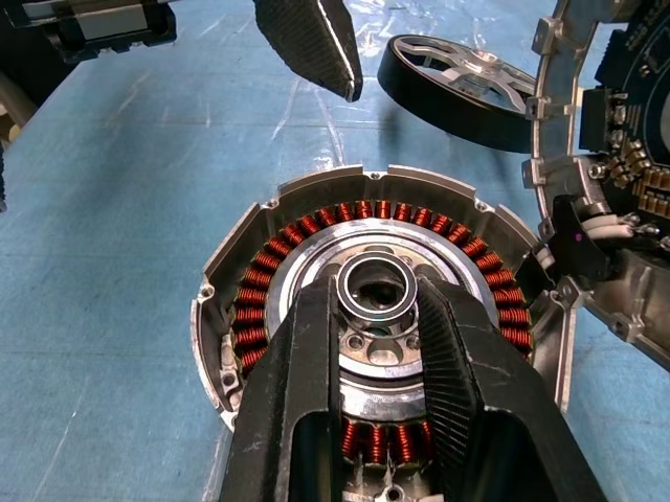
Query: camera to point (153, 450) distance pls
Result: 11.0cm
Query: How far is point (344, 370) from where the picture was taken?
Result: 9.7cm
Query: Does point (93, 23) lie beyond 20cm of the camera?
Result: no
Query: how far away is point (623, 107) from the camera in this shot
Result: 8.8cm
